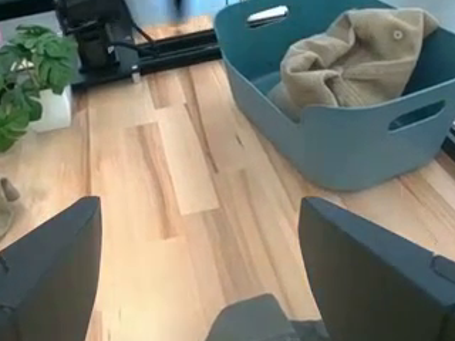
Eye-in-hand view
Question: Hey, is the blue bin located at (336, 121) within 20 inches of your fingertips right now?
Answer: Yes

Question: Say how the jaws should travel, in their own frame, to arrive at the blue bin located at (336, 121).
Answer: 5.4 inches right, 2.7 inches down and 10.8 inches forward

